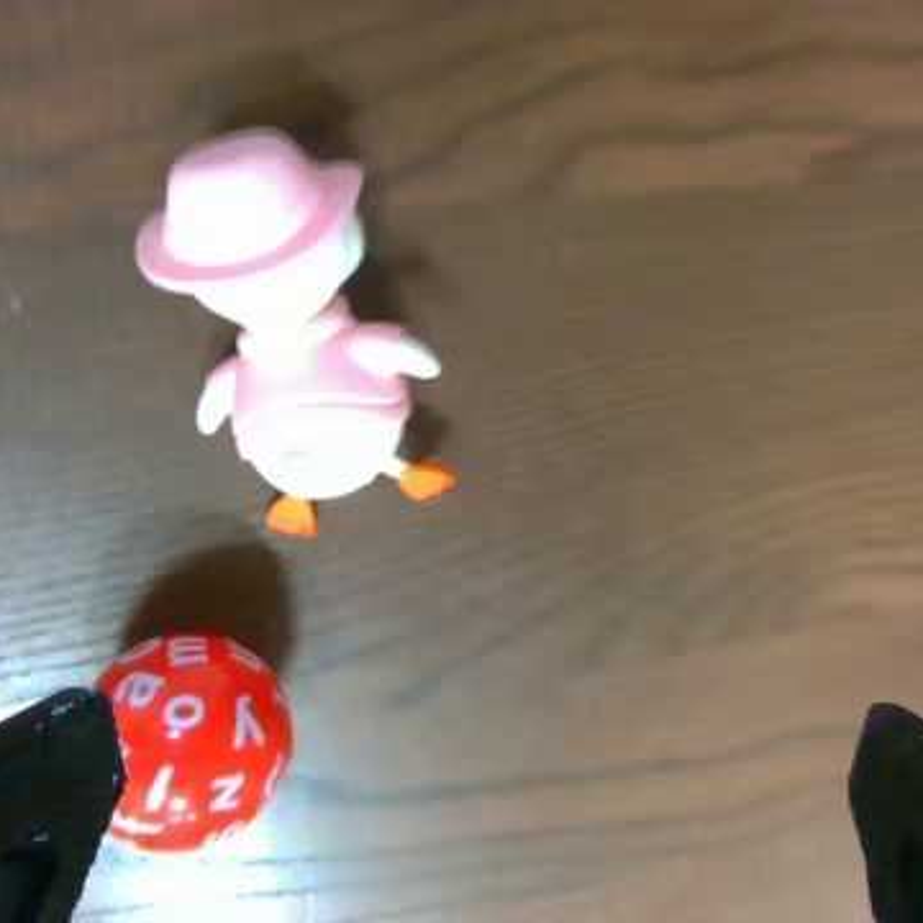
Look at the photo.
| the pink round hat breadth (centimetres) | 3.7 |
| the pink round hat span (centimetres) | 6.2 |
